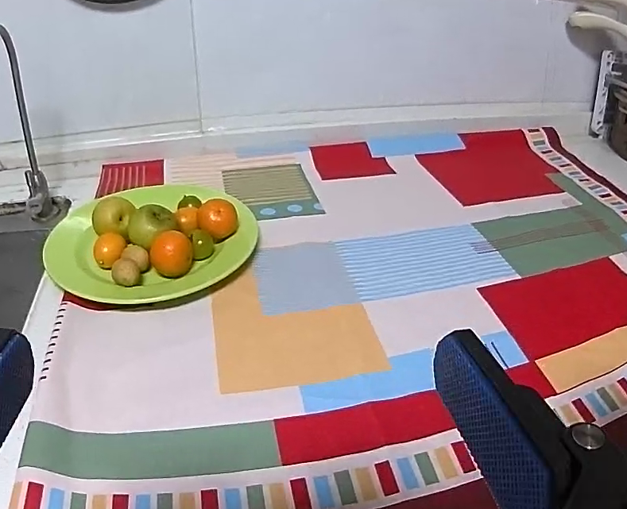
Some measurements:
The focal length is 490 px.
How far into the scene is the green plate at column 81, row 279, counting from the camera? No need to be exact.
415 millimeters
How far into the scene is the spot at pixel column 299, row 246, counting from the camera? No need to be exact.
499 millimeters
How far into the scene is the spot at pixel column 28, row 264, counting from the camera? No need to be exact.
487 millimeters
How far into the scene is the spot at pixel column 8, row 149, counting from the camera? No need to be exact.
588 millimeters
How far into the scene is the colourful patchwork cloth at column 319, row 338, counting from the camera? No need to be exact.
387 millimeters
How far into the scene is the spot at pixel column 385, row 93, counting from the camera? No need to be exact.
697 millimeters
